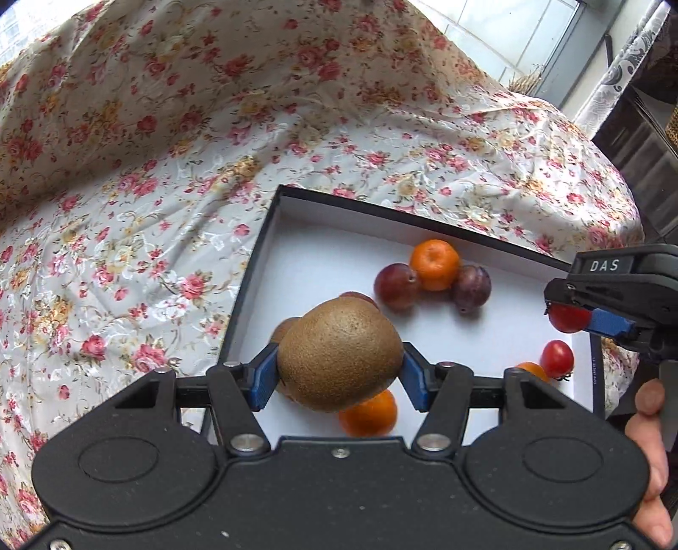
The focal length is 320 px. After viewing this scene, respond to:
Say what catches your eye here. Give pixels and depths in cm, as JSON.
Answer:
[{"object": "small tomato", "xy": [557, 360], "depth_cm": 22.6}, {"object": "brown kiwi", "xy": [339, 352], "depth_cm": 12.1}, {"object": "mandarin", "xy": [435, 264], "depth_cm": 24.1}, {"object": "floral cloth", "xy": [148, 190], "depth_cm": 27.5}]

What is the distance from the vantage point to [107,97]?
0.22m

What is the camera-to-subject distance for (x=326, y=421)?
20.5 cm

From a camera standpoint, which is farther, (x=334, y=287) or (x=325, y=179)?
(x=325, y=179)

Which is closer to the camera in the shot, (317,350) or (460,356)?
(317,350)

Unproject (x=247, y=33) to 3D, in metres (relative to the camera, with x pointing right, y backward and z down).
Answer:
(-0.096, -0.241, -0.247)

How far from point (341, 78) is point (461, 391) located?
358 millimetres

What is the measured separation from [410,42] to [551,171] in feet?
0.86

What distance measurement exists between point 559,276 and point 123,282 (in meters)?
0.42

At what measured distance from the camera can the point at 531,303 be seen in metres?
0.27

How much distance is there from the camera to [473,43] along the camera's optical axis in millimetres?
1997

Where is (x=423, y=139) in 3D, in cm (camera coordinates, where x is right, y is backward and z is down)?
(10.5, -37.3, -17.6)

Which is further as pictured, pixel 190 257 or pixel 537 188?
pixel 537 188

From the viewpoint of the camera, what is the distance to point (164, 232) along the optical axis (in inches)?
10.06

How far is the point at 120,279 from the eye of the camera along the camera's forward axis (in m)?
0.23

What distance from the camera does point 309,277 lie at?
0.25 metres

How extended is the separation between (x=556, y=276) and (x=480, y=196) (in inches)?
4.80

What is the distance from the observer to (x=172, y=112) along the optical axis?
27.4cm
